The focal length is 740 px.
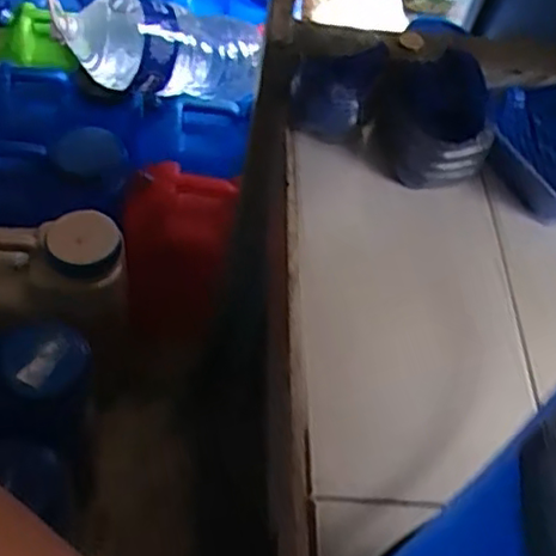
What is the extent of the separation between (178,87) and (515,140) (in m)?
0.780

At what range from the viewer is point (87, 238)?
117.1 cm

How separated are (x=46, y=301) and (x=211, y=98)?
523 mm

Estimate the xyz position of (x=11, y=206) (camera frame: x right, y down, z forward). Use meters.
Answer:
(-0.470, -0.128, 1.267)

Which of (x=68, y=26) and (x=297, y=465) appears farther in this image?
(x=68, y=26)

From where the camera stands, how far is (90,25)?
1.294 m

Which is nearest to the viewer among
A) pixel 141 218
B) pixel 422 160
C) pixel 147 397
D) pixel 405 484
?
pixel 405 484

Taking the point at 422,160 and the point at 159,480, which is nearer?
the point at 422,160

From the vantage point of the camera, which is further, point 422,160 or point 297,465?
point 422,160

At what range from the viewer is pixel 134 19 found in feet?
4.334

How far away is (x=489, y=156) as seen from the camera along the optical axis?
0.765 meters

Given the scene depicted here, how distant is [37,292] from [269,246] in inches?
14.88

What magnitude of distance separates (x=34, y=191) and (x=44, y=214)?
46mm

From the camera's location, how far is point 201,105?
4.679 feet

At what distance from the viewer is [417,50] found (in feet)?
2.729

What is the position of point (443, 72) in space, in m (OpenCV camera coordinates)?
(0.161, -0.206, 0.746)

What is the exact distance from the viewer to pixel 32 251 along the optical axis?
1.168m

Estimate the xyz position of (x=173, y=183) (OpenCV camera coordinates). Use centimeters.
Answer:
(-18.1, -16.4, 125.9)

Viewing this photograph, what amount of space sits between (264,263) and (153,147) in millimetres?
336

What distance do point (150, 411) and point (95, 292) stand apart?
0.354m

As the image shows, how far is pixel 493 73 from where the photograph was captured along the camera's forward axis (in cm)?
82.2

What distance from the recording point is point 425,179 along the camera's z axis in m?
0.766

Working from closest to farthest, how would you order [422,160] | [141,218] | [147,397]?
[422,160]
[141,218]
[147,397]
